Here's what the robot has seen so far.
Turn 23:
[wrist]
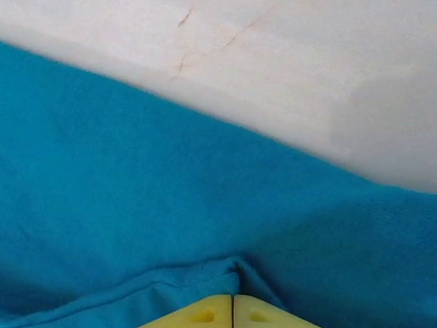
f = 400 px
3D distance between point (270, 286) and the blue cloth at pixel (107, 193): 6cm
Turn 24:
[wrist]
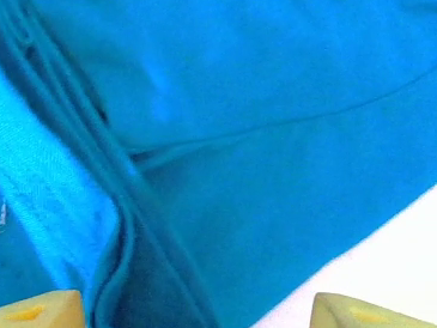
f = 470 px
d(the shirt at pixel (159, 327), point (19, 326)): 7cm
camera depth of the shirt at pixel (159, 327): 14cm
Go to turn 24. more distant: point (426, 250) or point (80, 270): point (426, 250)
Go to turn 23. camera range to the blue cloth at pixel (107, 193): 12cm
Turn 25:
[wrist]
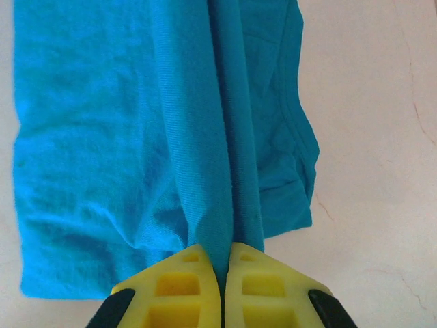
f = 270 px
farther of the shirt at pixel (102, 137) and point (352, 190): point (352, 190)
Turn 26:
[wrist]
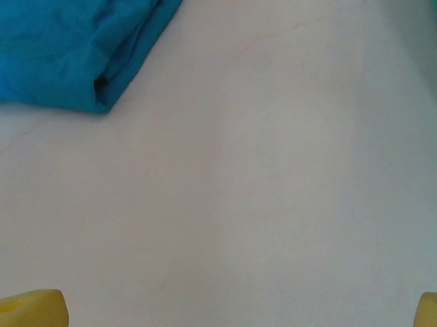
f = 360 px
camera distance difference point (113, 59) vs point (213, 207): 9cm
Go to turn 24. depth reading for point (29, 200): 13cm
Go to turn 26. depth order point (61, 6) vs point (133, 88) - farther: point (61, 6)
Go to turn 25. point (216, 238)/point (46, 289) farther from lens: point (46, 289)
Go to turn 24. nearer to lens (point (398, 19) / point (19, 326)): point (19, 326)
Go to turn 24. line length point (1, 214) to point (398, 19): 16cm
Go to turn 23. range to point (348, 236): 10cm
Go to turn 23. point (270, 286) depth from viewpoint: 11cm
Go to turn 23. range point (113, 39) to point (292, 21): 5cm
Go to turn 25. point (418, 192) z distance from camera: 31cm
